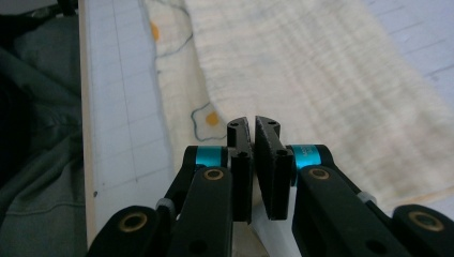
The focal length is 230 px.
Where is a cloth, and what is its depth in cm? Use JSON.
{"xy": [296, 61], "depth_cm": 16.0}
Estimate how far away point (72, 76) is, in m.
0.305
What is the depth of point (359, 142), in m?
0.129
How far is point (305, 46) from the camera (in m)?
0.166
